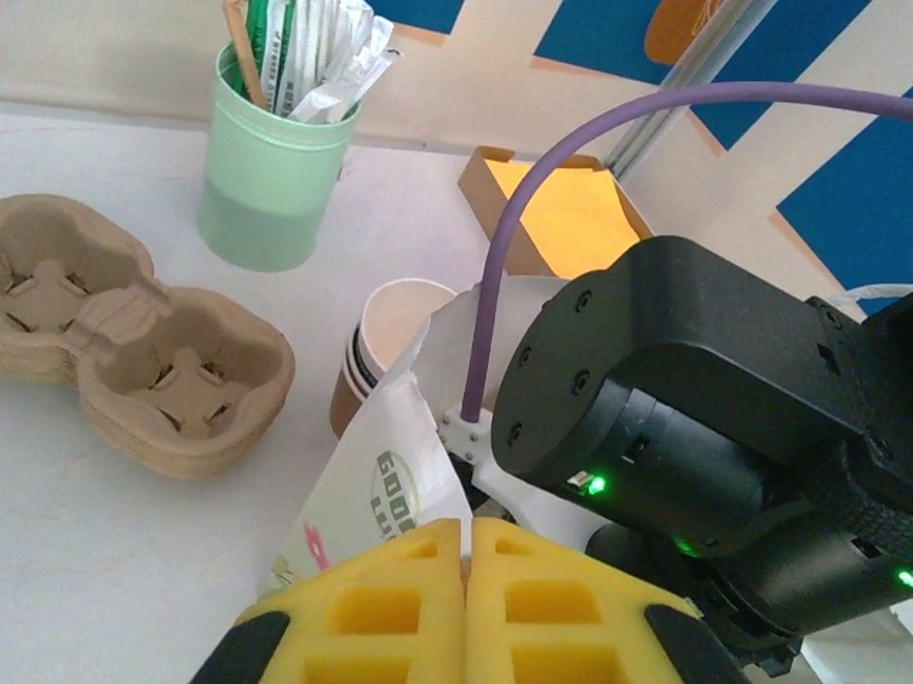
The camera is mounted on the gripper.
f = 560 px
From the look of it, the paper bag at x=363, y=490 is 17 cm from the camera.
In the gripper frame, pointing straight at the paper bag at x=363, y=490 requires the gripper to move down.
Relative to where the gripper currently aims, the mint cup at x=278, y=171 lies 14 cm to the left and 1 cm up.
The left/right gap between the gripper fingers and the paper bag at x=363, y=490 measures 3 cm to the left.
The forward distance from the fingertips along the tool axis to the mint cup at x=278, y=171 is 35 cm.
